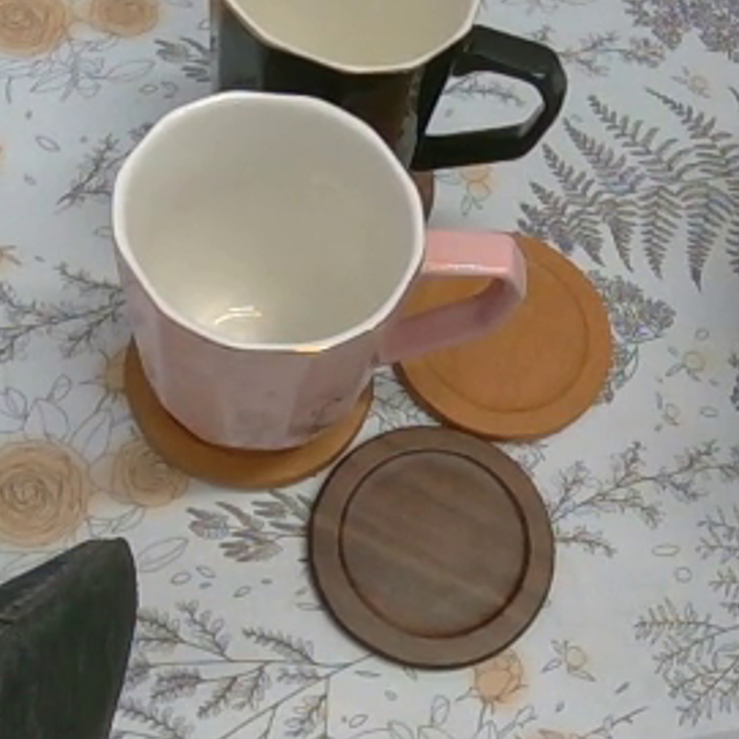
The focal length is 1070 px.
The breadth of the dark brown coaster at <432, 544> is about 8.7 cm.
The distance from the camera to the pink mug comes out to 35.3 cm.
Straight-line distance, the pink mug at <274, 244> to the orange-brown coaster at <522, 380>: 11.3 cm.
